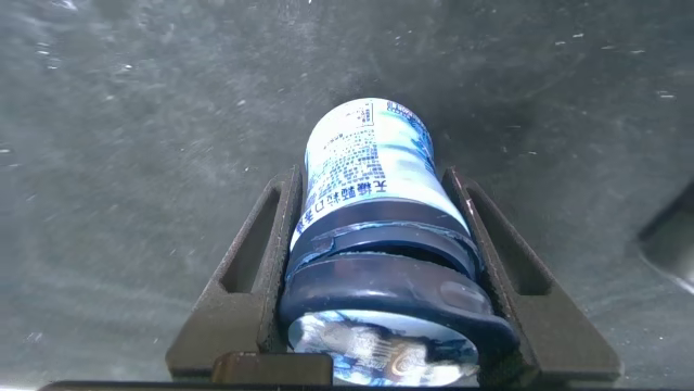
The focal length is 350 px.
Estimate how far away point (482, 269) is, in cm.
8.0
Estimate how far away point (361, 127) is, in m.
0.11
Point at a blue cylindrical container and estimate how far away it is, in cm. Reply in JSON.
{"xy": [386, 305], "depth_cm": 6.3}
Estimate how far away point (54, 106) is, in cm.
14.3
